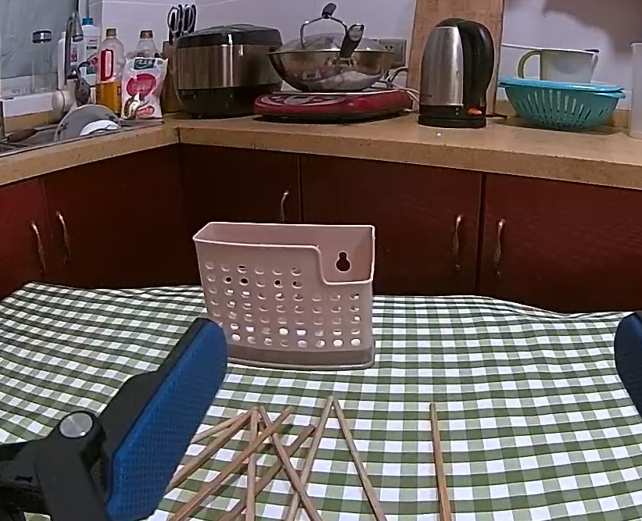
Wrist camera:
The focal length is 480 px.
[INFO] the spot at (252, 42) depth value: 114 cm
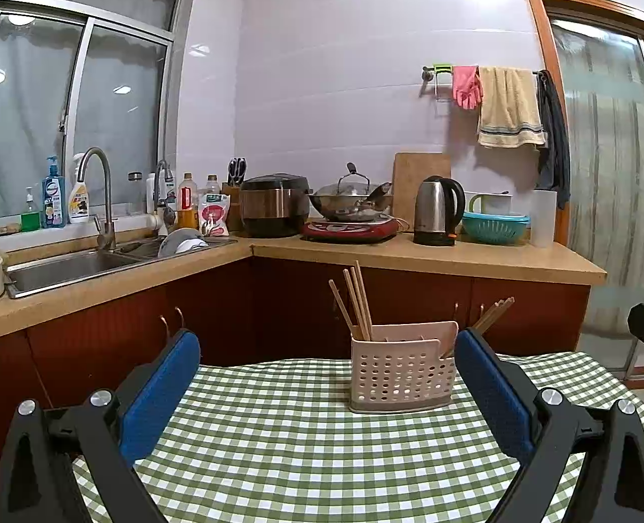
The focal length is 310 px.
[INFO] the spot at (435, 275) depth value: 81 cm
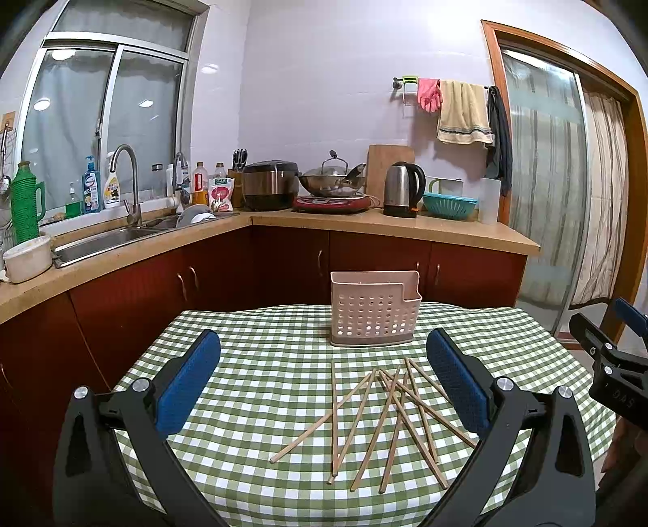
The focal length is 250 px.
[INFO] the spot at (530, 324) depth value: 51 cm
